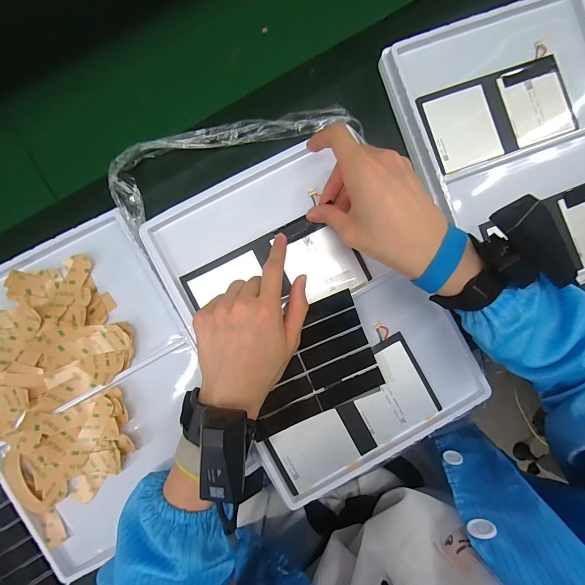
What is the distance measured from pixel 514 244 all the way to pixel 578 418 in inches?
6.93

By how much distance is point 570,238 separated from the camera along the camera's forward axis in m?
0.358

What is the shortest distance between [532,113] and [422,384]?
338 mm

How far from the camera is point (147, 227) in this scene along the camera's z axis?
323 mm

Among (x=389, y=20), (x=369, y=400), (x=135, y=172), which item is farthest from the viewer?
(x=389, y=20)

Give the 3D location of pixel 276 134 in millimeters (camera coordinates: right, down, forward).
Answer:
(-16, -171, 354)

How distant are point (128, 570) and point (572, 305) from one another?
40.6 cm

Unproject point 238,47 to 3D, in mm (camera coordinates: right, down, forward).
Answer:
(-64, -295, 400)

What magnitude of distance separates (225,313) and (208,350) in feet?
0.123

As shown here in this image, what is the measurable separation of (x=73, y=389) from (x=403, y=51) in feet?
1.663

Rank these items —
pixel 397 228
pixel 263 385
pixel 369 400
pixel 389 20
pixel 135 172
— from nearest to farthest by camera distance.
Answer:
1. pixel 397 228
2. pixel 263 385
3. pixel 369 400
4. pixel 135 172
5. pixel 389 20

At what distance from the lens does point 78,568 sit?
0.341 meters

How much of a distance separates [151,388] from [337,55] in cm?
43.7

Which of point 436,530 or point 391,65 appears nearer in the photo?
point 436,530

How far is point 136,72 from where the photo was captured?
15.87 inches

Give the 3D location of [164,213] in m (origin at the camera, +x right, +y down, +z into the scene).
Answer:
(-0.128, -0.079, 0.332)

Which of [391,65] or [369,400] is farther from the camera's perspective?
[391,65]

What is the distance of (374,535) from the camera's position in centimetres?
25.8

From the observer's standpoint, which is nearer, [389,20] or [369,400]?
[369,400]

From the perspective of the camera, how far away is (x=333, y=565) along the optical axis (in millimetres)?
274

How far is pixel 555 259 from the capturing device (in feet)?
0.713

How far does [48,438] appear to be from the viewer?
0.329 meters

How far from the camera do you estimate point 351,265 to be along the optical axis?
330mm
